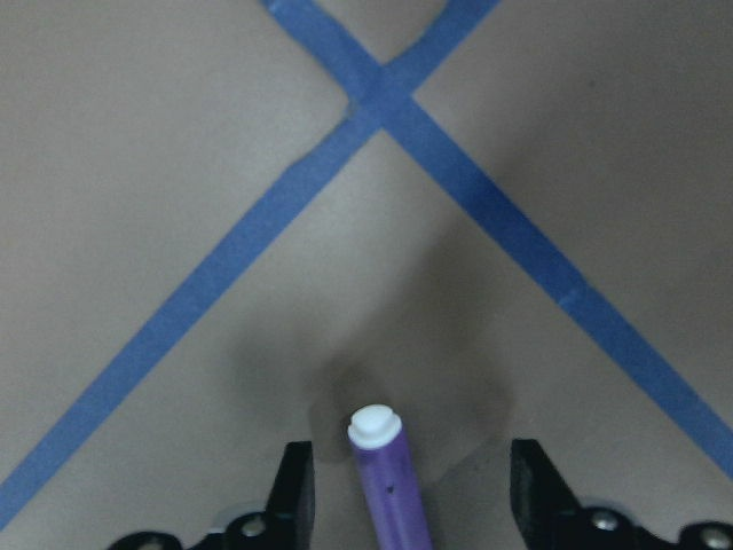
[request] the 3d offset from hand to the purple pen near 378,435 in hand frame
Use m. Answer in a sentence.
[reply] To touch the purple pen near 378,435, the robot must shift its gripper 0.010 m to the left, 0.015 m up and 0.012 m back.
